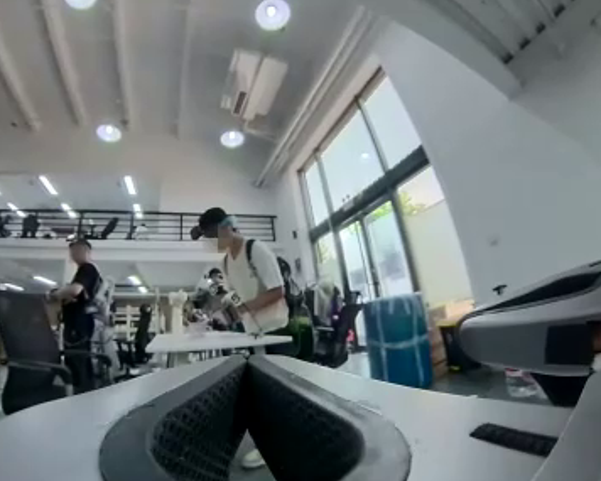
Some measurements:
<question>In this picture, how far from the camera is the spot at 411,296? Tell me briefly.</question>
<answer>233 cm or so.</answer>
<question>Quick one: depth of the spot at 78,27? Tell me briefly.</question>
<answer>Roughly 257 cm from the viewpoint.</answer>
<question>What's the range from the camera to the spot at 88,154? Tell me briefly.</question>
<answer>About 454 cm.</answer>
<question>How far is the spot at 43,178 to the spot at 411,296? Answer in a sentence.</question>
<answer>It's about 753 cm.</answer>
<question>I want to know how far the spot at 331,237 is from the camera. Tell me briefly.</question>
<answer>Somewhere near 518 cm.</answer>
